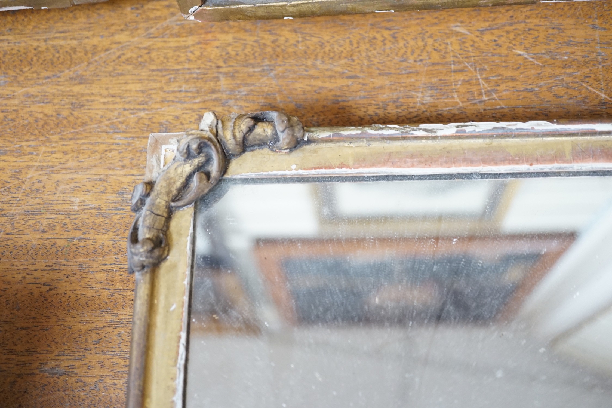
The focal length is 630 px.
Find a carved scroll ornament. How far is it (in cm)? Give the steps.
Pixel: (199, 174)
Edge pixels: (127, 243), (273, 110)
Span in pixels = √((273 − 127)² + (243 − 110)²) = 197 px
True span ≈ 9.0 cm
Depth = focal length × true span ÷ span in pixels = 630 × 9.0 ÷ 197 = 28.8 cm
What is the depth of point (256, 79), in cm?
32.8
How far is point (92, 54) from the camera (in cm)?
33.9
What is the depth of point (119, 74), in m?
0.335
